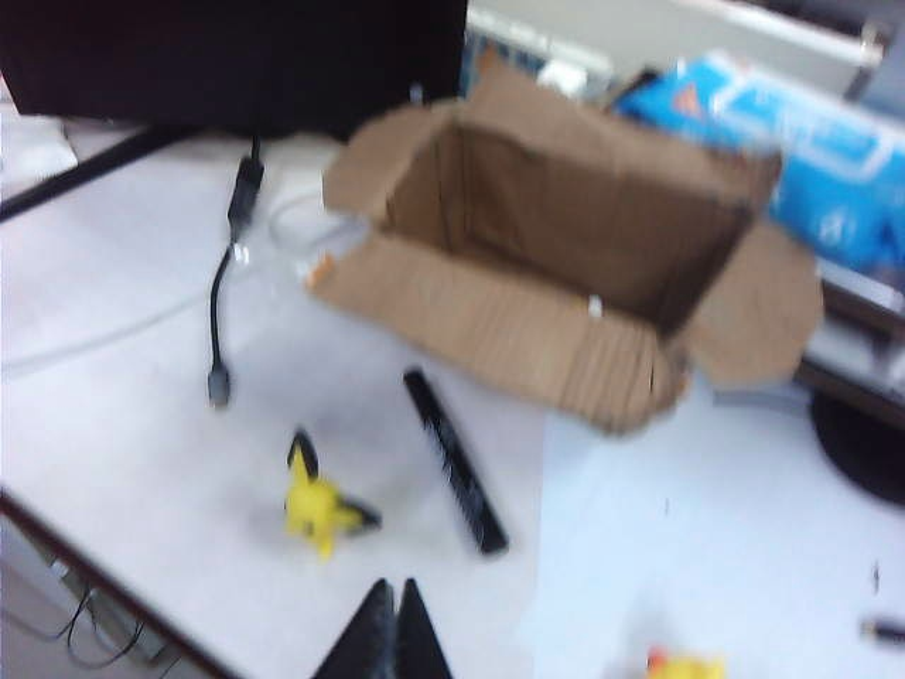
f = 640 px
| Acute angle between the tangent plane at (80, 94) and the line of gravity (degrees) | 6 |
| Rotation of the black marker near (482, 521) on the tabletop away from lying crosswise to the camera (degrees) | 66 |
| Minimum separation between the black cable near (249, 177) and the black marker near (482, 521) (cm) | 12 |
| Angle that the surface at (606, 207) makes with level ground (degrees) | 82 |
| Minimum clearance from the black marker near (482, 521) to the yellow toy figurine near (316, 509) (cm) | 6 |
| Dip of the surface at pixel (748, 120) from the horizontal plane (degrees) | 7 |
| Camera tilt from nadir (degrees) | 43 |
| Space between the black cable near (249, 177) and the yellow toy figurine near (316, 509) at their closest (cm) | 10 |
